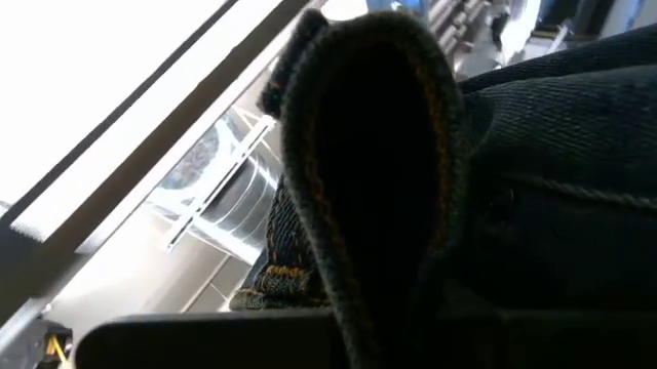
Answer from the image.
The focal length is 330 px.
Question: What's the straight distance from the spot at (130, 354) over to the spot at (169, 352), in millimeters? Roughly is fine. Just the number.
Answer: 5

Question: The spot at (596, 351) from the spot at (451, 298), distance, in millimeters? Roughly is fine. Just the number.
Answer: 28

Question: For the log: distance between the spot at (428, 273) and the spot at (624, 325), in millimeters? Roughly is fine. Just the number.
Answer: 32

